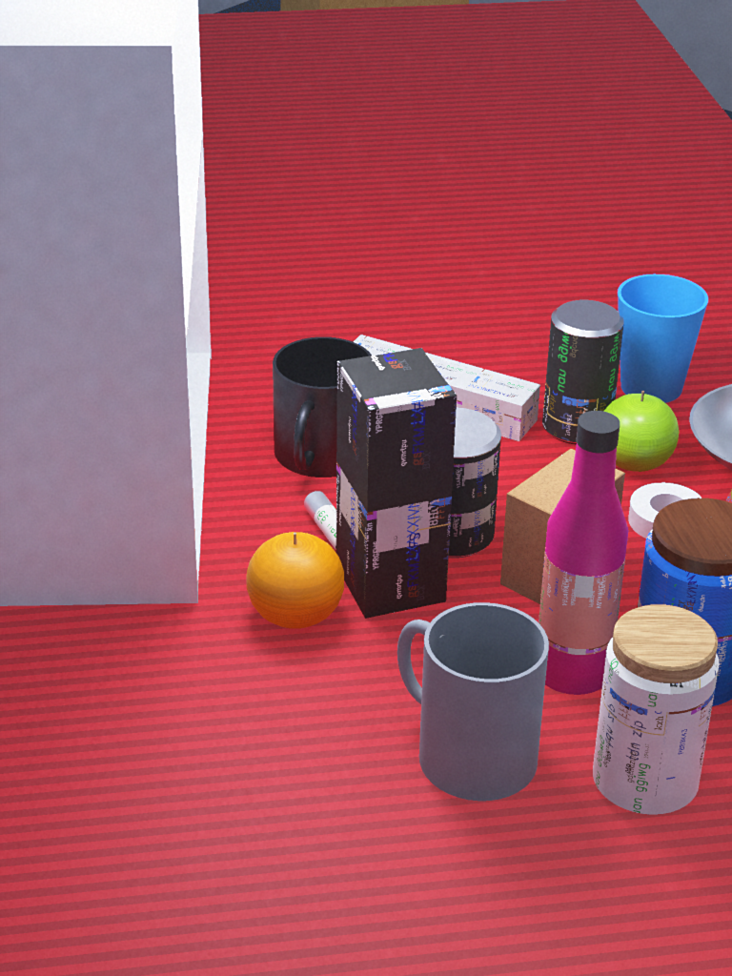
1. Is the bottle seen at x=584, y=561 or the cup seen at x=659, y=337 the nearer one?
bottle
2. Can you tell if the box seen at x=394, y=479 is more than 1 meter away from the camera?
Yep
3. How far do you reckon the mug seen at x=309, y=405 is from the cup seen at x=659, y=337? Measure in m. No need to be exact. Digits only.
0.4
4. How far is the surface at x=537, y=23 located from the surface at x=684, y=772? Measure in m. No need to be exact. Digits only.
1.6
